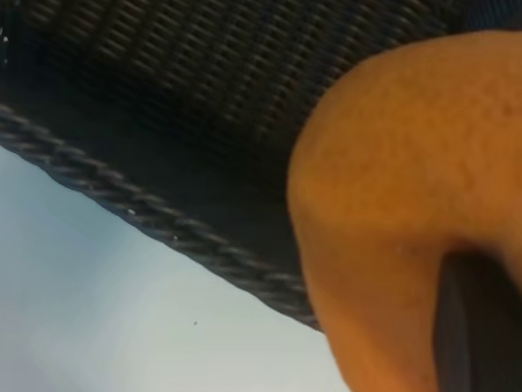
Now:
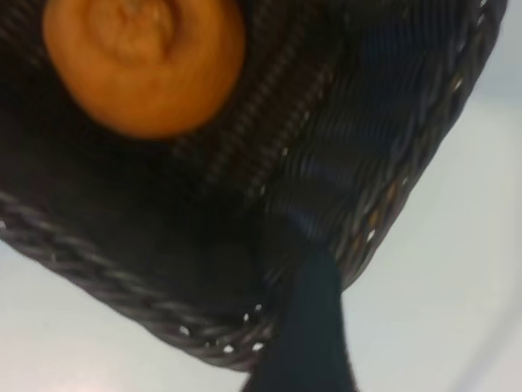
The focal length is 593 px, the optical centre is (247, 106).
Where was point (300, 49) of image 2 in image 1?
[404, 39]
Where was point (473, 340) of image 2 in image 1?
out of view
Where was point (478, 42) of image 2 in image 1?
out of view
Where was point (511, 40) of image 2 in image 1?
out of view
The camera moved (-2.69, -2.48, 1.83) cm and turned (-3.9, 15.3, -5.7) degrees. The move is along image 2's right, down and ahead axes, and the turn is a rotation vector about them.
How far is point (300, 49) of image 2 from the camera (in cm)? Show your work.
In image 1: (404, 39)
Lens distortion: small
Corrected for the turn = (404, 39) rotated by (3.9, -15.3, 5.7) degrees = (251, 8)
Shift in x = 251 - 300 = -49 px
Pixels from centre = 251 - 247 = 4 px
Depth = (focal length * move right - pixels from centre * move ahead) / shift = (593 * (-2.69) - 4 * 1.83) / (-49) = (-1595.17 - 7.32) / (-49) = -1602.49 / (-49) = 32.7 cm
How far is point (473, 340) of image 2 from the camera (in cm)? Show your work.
In image 1: out of view, so can't triangulate
Estimated depth ≈ 31.7 cm
